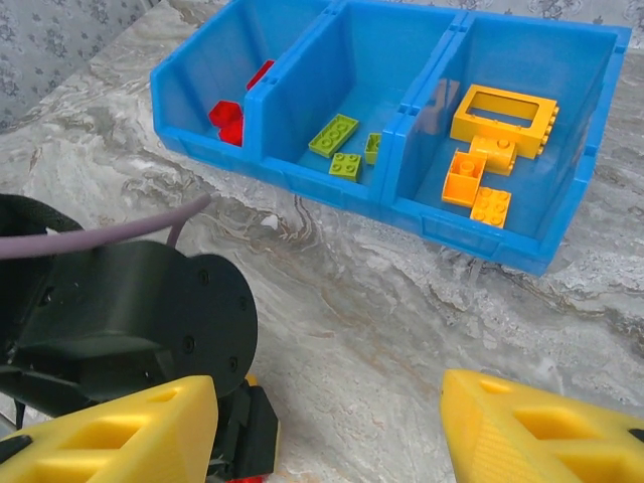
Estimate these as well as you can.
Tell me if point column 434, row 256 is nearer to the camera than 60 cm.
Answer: yes
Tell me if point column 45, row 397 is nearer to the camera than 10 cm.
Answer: no
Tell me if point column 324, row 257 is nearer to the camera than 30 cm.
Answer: no
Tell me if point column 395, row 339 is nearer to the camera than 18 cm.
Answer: no
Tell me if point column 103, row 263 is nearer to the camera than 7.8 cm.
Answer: no
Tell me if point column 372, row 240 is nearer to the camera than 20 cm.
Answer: no
